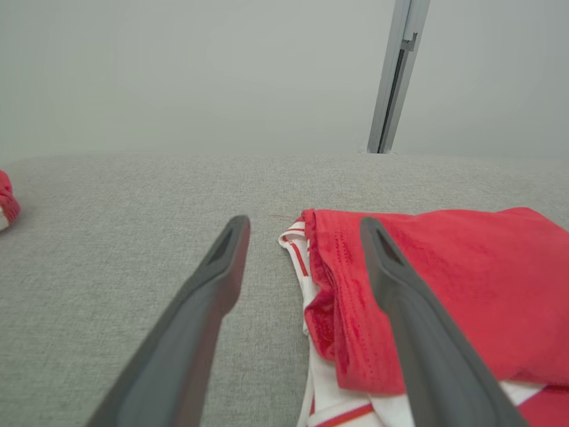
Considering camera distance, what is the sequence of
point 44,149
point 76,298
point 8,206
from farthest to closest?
point 44,149 → point 8,206 → point 76,298

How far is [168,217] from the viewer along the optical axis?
270 mm

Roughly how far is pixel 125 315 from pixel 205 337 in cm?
14.8

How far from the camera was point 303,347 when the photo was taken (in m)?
0.171

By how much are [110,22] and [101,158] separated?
355 millimetres

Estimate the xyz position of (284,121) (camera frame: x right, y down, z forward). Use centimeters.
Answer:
(0.0, -21.5, 67.8)

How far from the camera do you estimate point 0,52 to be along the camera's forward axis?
59.0 cm

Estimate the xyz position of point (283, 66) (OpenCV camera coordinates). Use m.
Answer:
(-0.003, -0.310, 0.604)

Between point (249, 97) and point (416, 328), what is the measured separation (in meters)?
0.657

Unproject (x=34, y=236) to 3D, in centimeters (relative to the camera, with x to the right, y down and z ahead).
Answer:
(-20.5, 1.9, 25.2)

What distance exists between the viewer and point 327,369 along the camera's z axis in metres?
0.148

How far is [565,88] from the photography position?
59.9 centimetres

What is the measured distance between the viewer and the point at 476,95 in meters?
0.628

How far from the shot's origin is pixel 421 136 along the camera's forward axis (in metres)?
0.697

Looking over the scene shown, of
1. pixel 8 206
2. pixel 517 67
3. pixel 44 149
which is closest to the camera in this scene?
pixel 8 206

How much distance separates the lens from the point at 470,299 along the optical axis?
15.5 cm

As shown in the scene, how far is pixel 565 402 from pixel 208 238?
0.802 ft

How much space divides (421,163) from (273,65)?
392 mm

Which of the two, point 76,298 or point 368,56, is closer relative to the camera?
point 76,298

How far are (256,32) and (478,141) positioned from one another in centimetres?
59.8

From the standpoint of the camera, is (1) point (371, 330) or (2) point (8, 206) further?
(2) point (8, 206)

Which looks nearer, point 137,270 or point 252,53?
point 137,270

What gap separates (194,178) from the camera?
33.5cm
